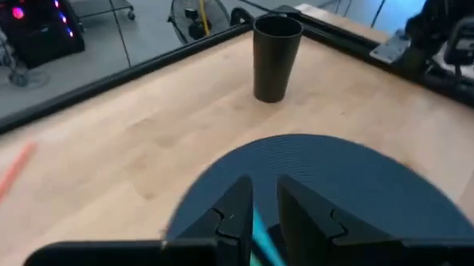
finger-to-orange stick gap - 401 mm
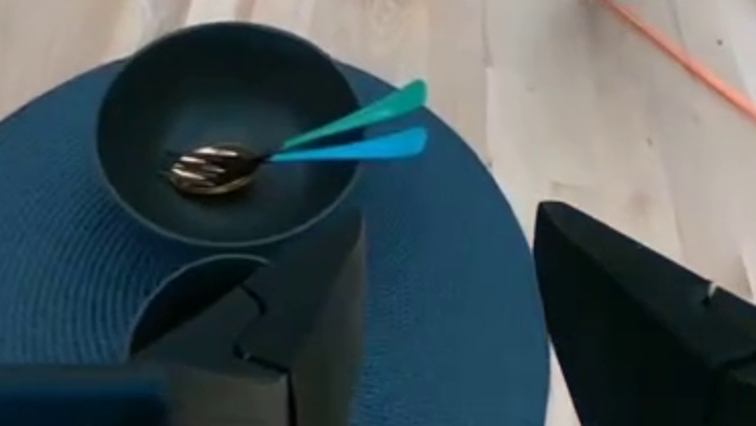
finger-to-bowl at pixel (229, 82) gap - 336 mm
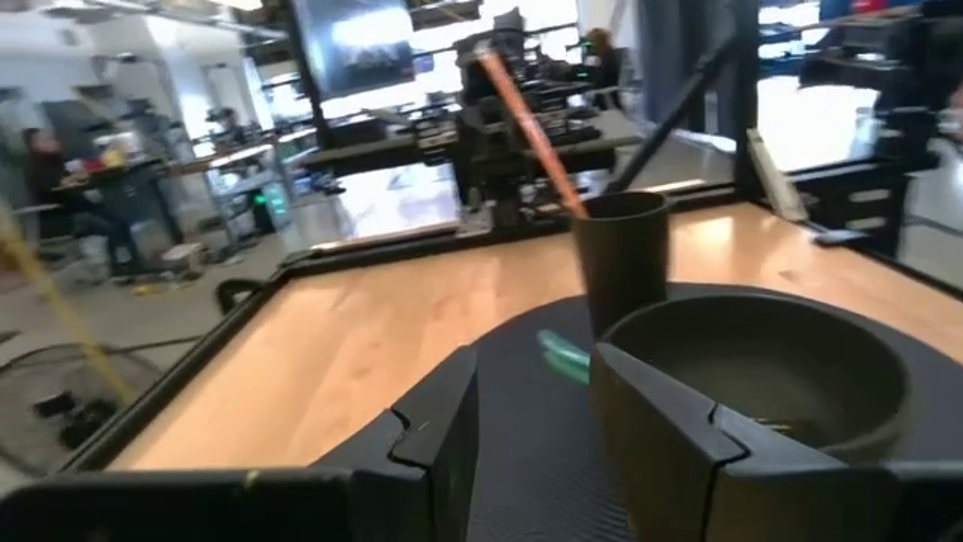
finger-to-cup gap - 250 mm
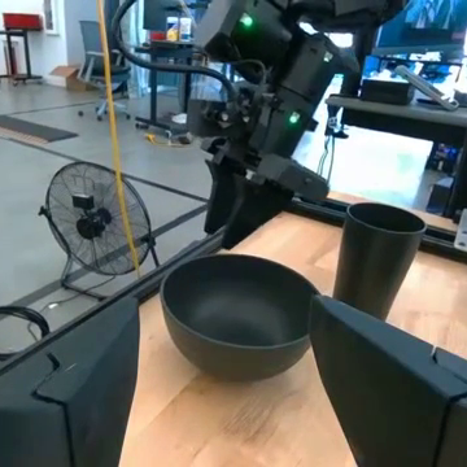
finger-to-cup at pixel (367, 293) gap - 379 mm
